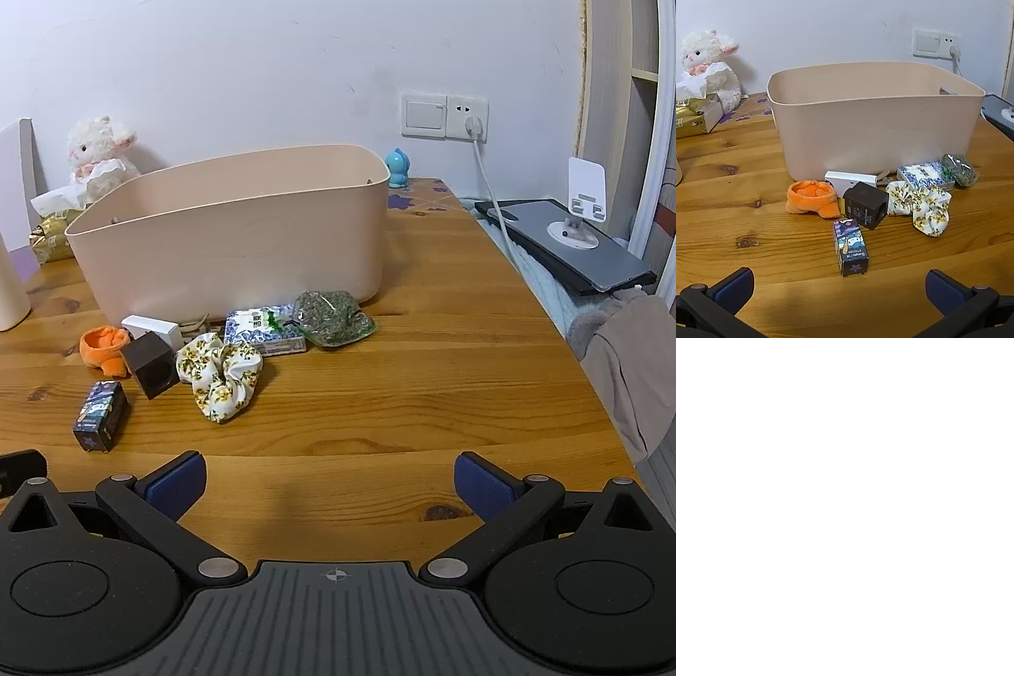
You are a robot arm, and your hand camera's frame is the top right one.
| the small dark printed box seen at (851, 247) width (cm) | 3 |
| true distance the plush lamb seen at (709, 63) to the gold tissue pack seen at (688, 120) (cm) | 16 |
| object length the small dark printed box seen at (851, 247) (cm) | 6 |
| the plush lamb seen at (709, 63) or the small dark printed box seen at (851, 247) in front | small dark printed box |
